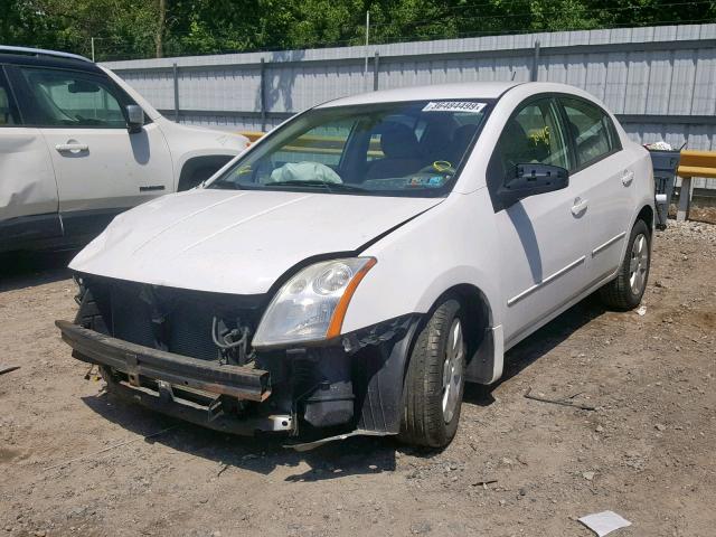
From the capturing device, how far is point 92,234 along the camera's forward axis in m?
7.06

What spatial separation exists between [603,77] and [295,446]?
1036 centimetres

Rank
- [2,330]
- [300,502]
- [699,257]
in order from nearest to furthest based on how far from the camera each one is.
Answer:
1. [300,502]
2. [2,330]
3. [699,257]

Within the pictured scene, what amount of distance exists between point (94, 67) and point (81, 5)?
3526 cm

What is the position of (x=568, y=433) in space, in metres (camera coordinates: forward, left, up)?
(4.04, -1.05, -0.82)

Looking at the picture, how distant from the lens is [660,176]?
9.54 metres

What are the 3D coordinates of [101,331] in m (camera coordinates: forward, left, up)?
(3.91, 1.24, -0.30)

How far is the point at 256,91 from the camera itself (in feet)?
58.1

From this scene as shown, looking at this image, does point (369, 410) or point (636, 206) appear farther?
point (636, 206)

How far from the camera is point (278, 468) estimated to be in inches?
144

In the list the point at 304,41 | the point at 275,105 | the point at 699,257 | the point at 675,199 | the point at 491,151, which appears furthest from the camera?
the point at 304,41

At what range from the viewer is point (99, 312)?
12.8 ft

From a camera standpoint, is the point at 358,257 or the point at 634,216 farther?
the point at 634,216

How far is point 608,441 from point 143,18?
3438 cm

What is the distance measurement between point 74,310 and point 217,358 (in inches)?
121

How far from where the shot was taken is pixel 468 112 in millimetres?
4508

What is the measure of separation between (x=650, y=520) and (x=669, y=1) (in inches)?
977

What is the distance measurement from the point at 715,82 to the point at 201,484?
10172 millimetres

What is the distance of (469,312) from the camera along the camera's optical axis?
405 cm

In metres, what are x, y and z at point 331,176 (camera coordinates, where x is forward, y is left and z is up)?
(4.53, 0.15, 0.51)

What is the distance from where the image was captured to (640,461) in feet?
12.3

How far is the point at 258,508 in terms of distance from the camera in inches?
130

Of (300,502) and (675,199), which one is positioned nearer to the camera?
(300,502)
